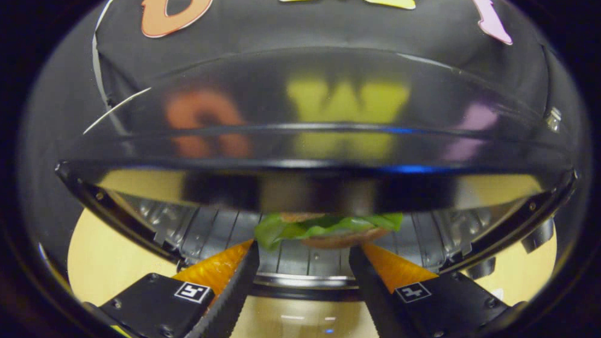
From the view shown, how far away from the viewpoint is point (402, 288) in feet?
0.222

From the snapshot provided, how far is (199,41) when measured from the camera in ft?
1.056

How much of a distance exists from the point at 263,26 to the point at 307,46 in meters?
0.122

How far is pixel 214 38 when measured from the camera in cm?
32.6

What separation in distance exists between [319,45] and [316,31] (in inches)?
1.76

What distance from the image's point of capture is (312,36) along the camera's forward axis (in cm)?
35.1

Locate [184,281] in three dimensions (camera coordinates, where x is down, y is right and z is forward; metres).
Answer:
(0.070, -0.064, 0.075)

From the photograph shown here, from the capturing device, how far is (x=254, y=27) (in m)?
0.324

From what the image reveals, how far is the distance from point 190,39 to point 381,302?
59.2cm

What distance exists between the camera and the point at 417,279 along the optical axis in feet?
0.252

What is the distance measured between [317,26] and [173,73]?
1.230 ft

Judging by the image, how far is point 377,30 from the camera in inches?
12.59

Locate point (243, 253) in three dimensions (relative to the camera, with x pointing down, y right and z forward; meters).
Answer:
(0.071, -0.042, 0.126)

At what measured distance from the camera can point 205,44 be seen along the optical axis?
33.0 centimetres

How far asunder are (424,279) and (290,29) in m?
0.519

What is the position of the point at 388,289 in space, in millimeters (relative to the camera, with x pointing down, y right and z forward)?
(72, 47, 75)

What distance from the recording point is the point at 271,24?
323 mm
